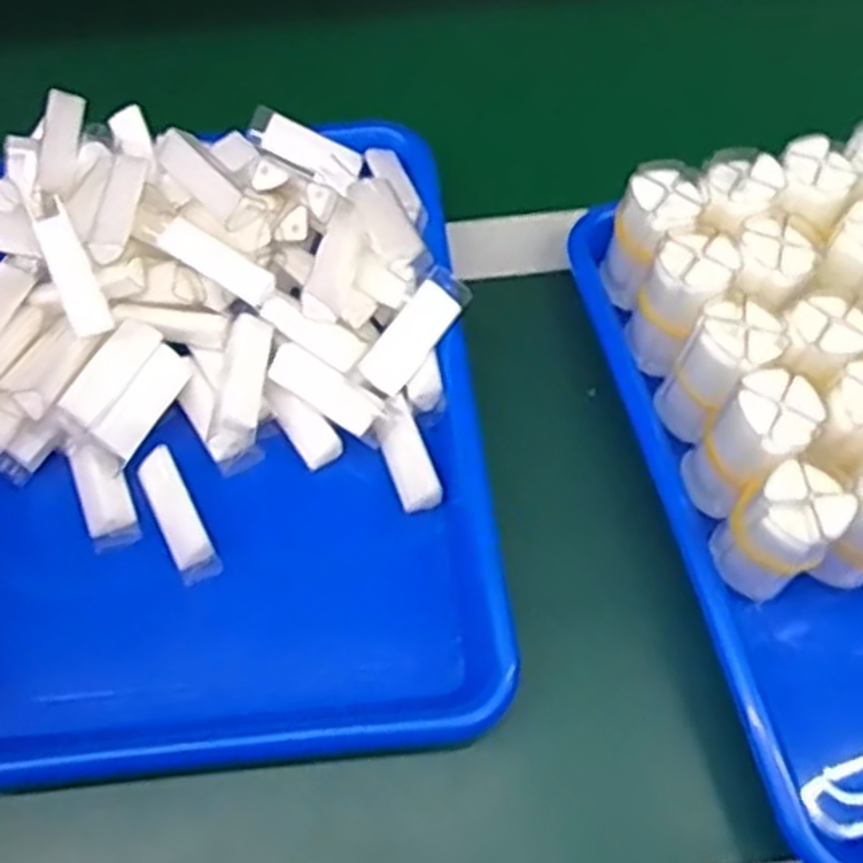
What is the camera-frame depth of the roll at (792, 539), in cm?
38.2
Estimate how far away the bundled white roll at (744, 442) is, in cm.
40.2
